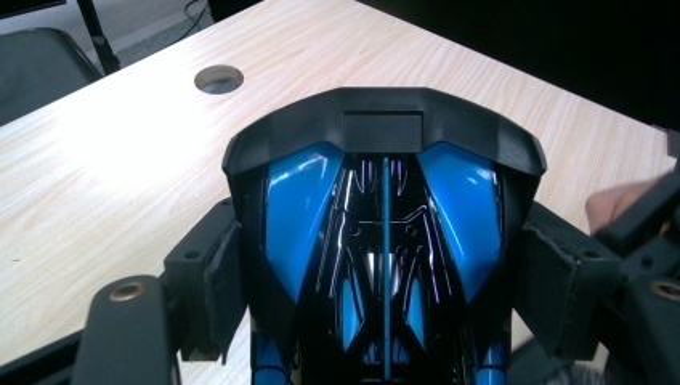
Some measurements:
**Question:** So how far away from us is the blue-black toy car located at column 384, row 241 in this picture? (Unit: inches)
**Answer:** 2.8 in

**Question:** Figure out the depth difference between the surface at column 531, row 122 and the closer surface at column 284, row 363
(Unit: inches)
**Answer:** 11.6 in

**Question:** What is the distance between the camera and the surface at column 539, row 310? (Unit: inches)
**Answer:** 2.7 in

**Question:** Of the surface at column 472, row 169 and the surface at column 292, row 79, which sits deeper in the scene?
**Answer:** the surface at column 292, row 79

